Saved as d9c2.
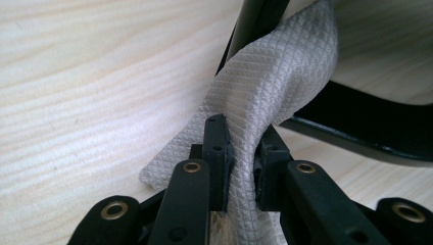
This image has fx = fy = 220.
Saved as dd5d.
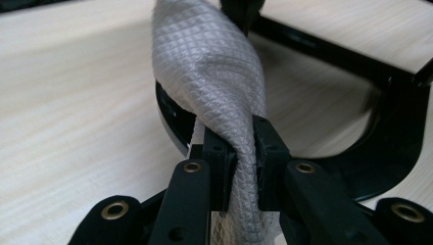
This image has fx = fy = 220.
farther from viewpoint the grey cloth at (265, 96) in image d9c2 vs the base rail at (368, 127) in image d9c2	base rail
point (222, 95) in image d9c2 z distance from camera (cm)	9.8
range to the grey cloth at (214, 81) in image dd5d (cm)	9.3
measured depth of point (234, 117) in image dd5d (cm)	8.8
